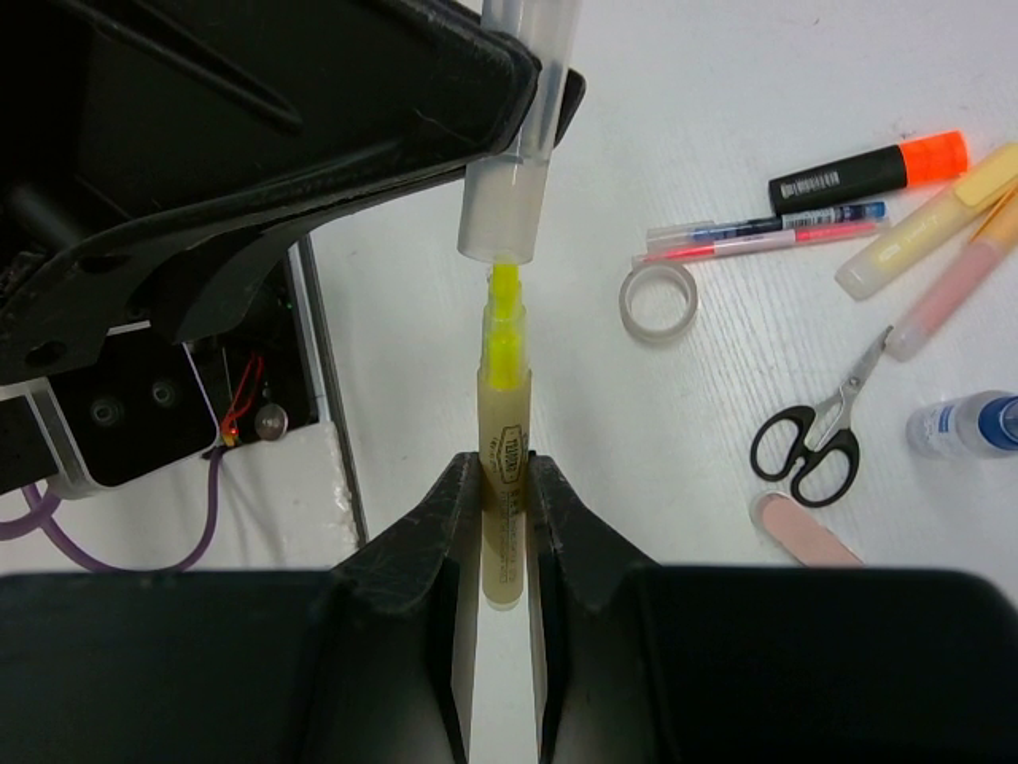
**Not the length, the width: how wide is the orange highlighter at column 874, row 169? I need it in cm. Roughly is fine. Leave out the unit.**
3

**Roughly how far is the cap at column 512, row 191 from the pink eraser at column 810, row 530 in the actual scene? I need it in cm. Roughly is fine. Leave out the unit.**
32

